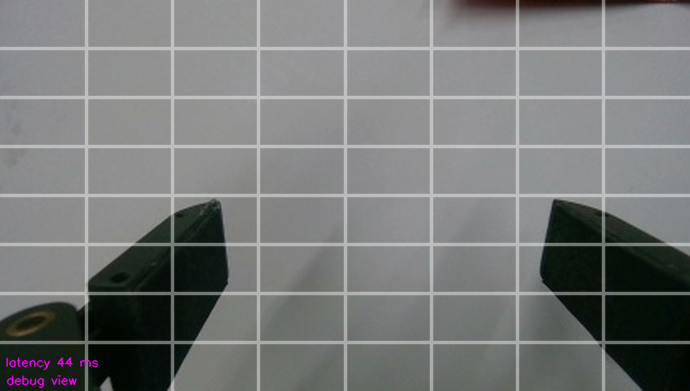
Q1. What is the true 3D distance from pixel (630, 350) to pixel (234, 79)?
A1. 18.6 centimeters

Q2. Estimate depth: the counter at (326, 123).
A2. 15.9 centimeters

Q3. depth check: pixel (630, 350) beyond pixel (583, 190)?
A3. No

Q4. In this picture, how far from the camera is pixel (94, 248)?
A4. 15.3 centimeters

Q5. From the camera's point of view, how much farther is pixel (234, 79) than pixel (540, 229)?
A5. 6.5 centimeters

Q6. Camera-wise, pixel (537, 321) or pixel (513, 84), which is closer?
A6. Pixel (537, 321)

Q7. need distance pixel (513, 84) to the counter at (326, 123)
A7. 8.1 centimeters

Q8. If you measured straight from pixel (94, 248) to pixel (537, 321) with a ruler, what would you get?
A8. 17.5 centimeters

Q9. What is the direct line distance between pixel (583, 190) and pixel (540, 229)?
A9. 2.1 centimeters

